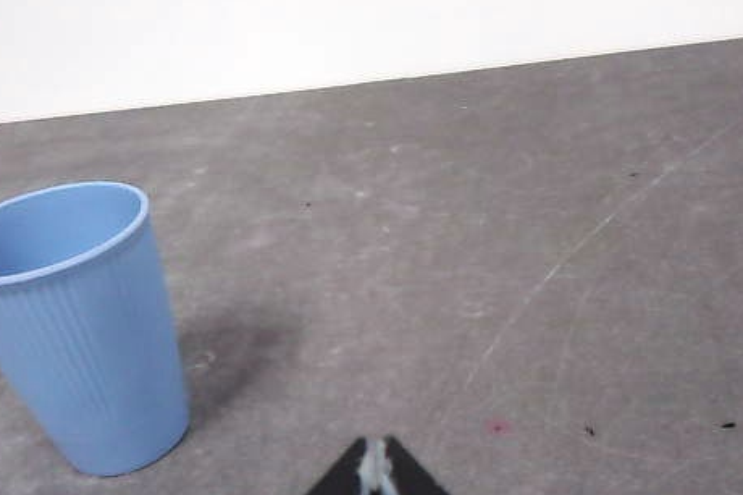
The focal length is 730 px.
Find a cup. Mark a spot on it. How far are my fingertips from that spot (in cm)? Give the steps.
Where the fingertips would meet: at (375, 455), depth ≈ 13.4 cm
Cup: at (52, 272), depth ≈ 24.2 cm
Ahead = object depth - fingertip depth = 24.2 - 13.4 = 10.8 cm
Right of the fingertips ≈ -10.7 cm
Down from the fingertips ≈ -4.0 cm
Straight-line distance = √(ahead² + right² + down²) = √(10.8² + (-10.7)² + (-4.0)²) = 15.7 cm
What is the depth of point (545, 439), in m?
0.293
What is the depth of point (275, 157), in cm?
60.1
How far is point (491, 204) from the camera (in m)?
0.470
